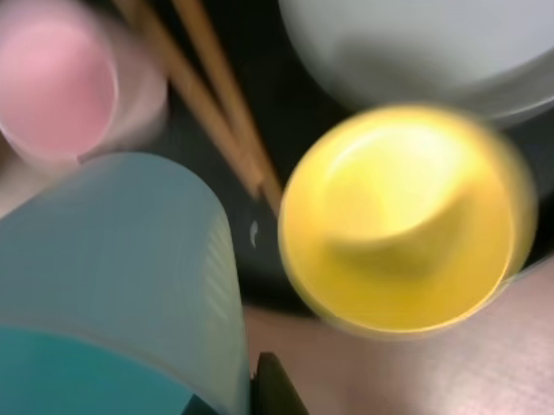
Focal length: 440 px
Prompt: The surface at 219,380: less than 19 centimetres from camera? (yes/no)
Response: Yes

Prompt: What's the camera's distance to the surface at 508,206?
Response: 22.0 centimetres

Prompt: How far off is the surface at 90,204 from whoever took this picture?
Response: 11.1 centimetres

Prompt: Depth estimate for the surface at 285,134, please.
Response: 27.6 centimetres

